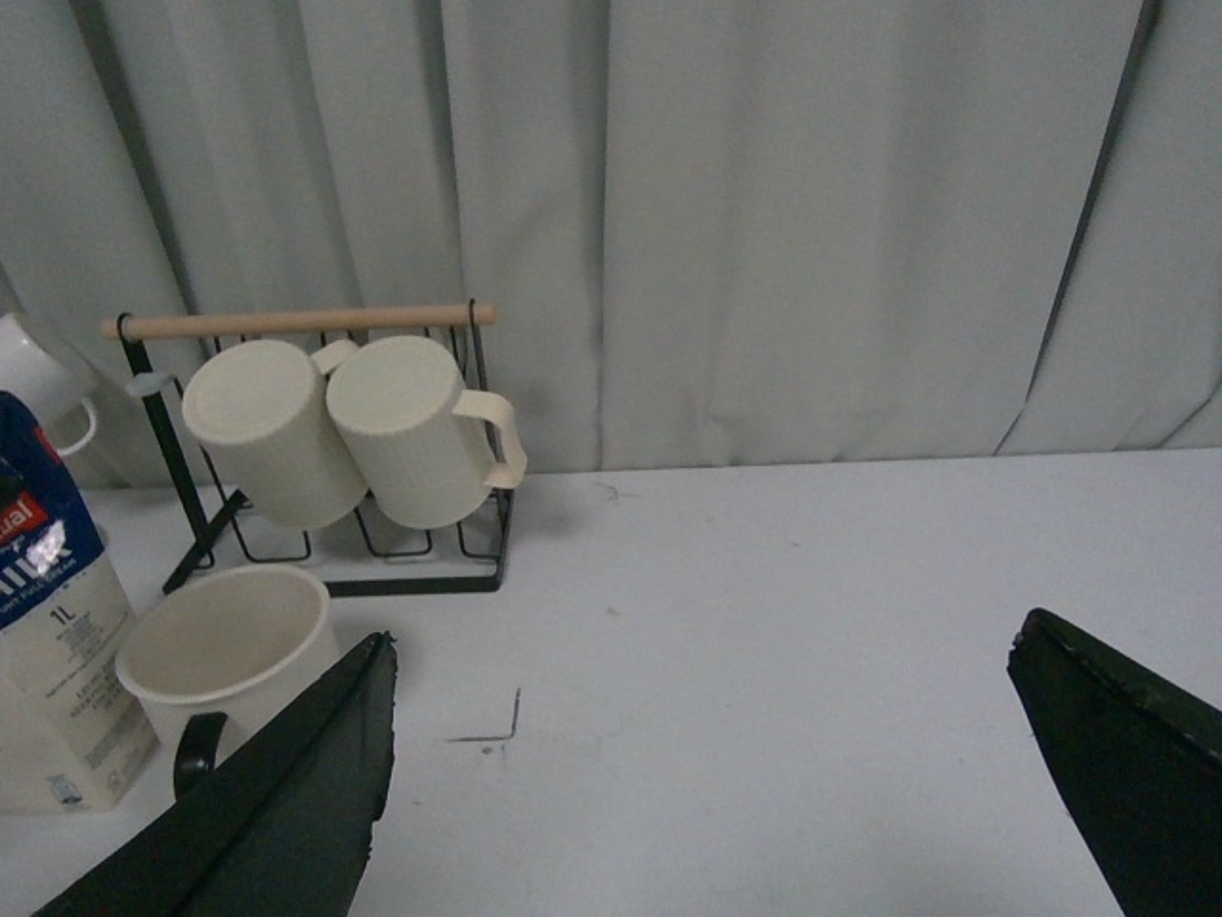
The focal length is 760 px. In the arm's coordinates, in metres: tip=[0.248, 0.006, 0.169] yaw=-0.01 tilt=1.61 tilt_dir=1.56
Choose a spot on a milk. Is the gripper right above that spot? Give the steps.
Milk: pixel (48, 633)
Going straight down, the gripper lands: below the picture
Error right in the picture ≈ -0.262 m
Error up in the picture ≈ 0.181 m
Picture right, in the arm's axes = (cos(yaw), sin(yaw)) = (cos(-0.01), sin(-0.01)) = (1.000, -0.010)
Picture up, in the arm's axes = (-sin(yaw), cos(yaw)) = (0.010, 1.000)
Move = error right × picture right + error up × picture up = -0.262 × (1.000, -0.010) + 0.181 × (0.010, 1.000) = (-0.260, 0.184) m
Target = tip + move = (0.248, 0.006) + (-0.260, 0.184) = (-0.012, 0.190) m
Distance to move = √((-0.260)² + 0.184²) = 0.319 m
Lined up (within 0.02 m)? 0.319 ≥ 0.02, so no
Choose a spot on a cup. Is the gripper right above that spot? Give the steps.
Cup: pixel (220, 640)
Going straight down, the gripper lands: below the picture
Error right in the picture ≈ -0.224 m
Error up in the picture ≈ 0.236 m
Picture right, in the arm's axes = (cos(yaw), sin(yaw)) = (cos(-0.01), sin(-0.01)) = (1.000, -0.010)
Picture up, in the arm's axes = (-sin(yaw), cos(yaw)) = (0.010, 1.000)
Move = error right × picture right + error up × picture up = -0.224 × (1.000, -0.010) + 0.236 × (0.010, 1.000) = (-0.222, 0.238) m
Target = tip + move = (0.248, 0.006) + (-0.222, 0.238) = (0.026, 0.244) m
Distance to move = √((-0.222)² + 0.238²) = 0.325 m
Lined up (within 0.02 m)? 0.325 ≥ 0.02, so no
